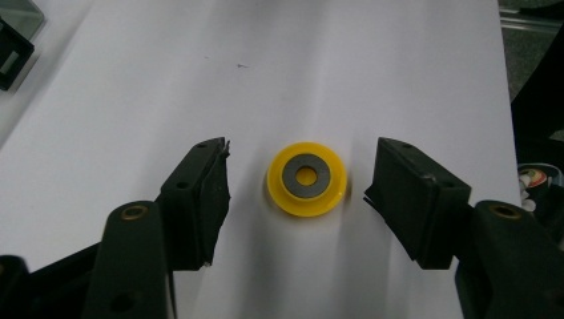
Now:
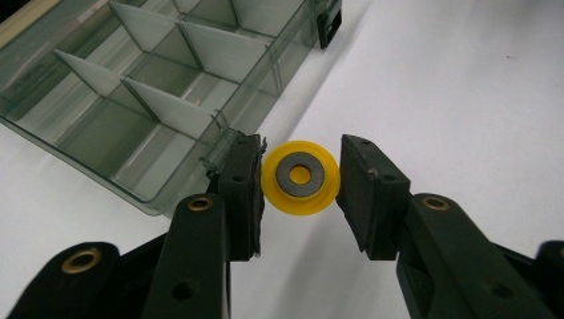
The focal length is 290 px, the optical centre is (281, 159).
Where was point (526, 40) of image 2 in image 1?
[261, 39]
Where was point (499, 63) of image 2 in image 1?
[229, 74]
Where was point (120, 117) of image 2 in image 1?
out of view
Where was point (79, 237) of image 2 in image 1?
out of view
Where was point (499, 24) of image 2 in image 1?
[236, 20]
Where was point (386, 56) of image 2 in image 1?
[96, 86]
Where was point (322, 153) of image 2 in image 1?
moved
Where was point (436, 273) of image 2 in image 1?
on the gripper
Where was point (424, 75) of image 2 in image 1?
[139, 106]
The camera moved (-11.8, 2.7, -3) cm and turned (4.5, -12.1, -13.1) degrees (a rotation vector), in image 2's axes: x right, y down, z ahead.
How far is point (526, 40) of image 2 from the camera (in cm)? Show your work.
In image 1: (261, 39)
Lens distortion: small
With the camera's turn undone = (261, 39) rotated by (-4.5, 12.1, 13.1) degrees = (347, 69)
Disparity in x = 347 - 526 = -179 px
Pixels from centre = 347 - 281 = 66 px
Depth = (focal length * move right - pixels from centre * move ahead) / disparity = (290 * (-11.8) - 66 * (-3)) / (-179) = (-3422 - (-198)) / (-179) = -3224 / (-179) = 18.0 cm
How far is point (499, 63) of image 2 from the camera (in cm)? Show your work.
In image 1: (229, 74)
Lens distortion: small
With the camera's turn undone = (229, 74) rotated by (-4.5, 12.1, 13.1) degrees = (308, 96)
Disparity in x = 308 - 499 = -191 px
Pixels from centre = 308 - 281 = 27 px
Depth = (focal length * move right - pixels from centre * move ahead) / disparity = (290 * (-11.8) - 27 * (-3)) / (-191) = (-3422 - (-81)) / (-191) = -3341 / (-191) = 17.5 cm
